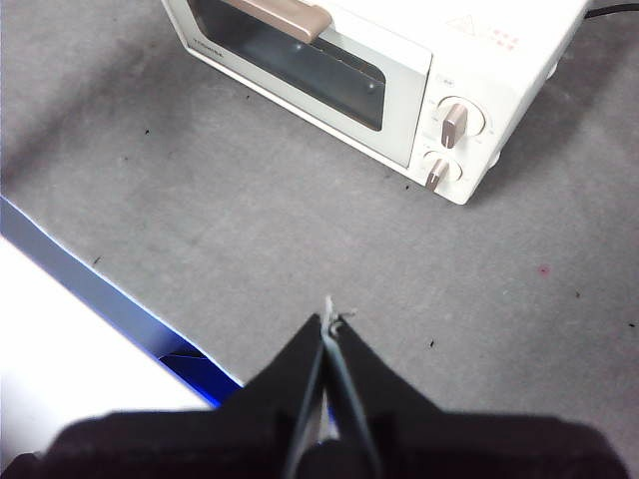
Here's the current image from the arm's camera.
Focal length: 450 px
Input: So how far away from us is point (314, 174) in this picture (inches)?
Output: 19.5 inches
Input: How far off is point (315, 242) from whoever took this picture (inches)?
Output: 18.4 inches
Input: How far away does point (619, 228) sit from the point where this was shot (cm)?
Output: 45.5 centimetres
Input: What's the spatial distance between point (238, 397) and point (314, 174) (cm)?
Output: 42.3 centimetres
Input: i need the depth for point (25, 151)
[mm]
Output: 522 millimetres
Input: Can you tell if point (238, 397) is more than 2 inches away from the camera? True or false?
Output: true
